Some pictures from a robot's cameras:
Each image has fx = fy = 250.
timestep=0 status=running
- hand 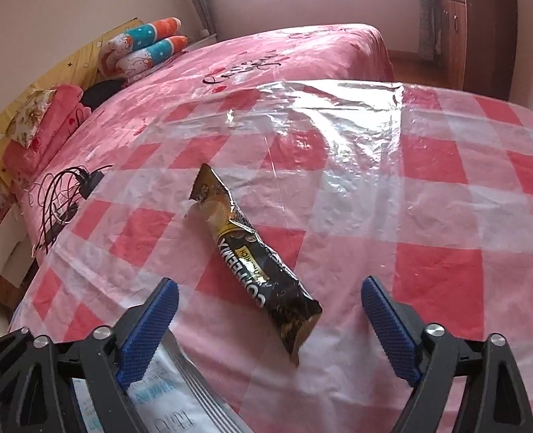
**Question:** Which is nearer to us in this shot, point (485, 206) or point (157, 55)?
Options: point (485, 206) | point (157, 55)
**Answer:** point (485, 206)

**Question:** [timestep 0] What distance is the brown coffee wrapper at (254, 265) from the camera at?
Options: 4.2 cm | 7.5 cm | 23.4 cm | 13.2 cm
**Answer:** 13.2 cm

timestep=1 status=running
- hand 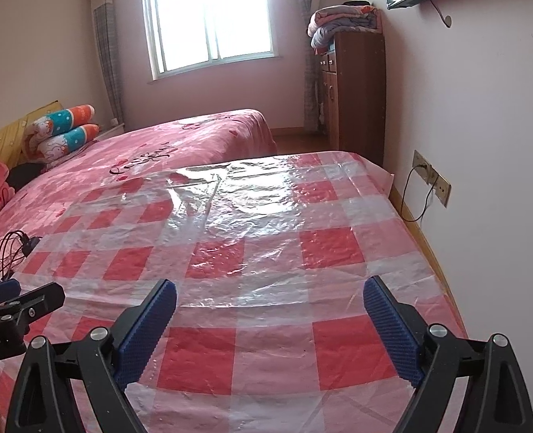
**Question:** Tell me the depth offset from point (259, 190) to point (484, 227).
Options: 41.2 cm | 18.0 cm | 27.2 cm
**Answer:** 18.0 cm

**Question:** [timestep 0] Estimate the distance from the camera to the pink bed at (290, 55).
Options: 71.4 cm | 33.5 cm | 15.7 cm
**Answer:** 71.4 cm

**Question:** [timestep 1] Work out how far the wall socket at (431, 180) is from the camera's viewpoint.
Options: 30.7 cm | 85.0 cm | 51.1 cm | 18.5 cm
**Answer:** 85.0 cm

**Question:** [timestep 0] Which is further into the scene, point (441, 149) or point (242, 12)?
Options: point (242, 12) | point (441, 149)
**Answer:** point (242, 12)

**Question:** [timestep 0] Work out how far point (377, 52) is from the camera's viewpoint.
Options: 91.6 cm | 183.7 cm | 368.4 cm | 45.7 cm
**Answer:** 91.6 cm

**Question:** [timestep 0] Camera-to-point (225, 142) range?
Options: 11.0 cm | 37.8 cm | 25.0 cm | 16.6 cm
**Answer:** 25.0 cm

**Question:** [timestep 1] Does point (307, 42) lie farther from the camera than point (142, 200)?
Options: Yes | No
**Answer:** Yes

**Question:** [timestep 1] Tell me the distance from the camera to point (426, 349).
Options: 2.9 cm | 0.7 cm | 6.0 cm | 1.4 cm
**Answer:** 6.0 cm

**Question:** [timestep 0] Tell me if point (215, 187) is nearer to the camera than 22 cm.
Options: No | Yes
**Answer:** Yes

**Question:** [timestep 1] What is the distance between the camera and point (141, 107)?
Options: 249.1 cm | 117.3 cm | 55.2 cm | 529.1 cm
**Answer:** 249.1 cm

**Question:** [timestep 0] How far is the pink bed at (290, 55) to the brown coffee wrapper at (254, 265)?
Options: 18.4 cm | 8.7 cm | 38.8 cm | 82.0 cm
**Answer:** 82.0 cm

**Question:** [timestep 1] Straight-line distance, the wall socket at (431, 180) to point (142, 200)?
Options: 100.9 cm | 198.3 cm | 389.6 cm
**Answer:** 100.9 cm

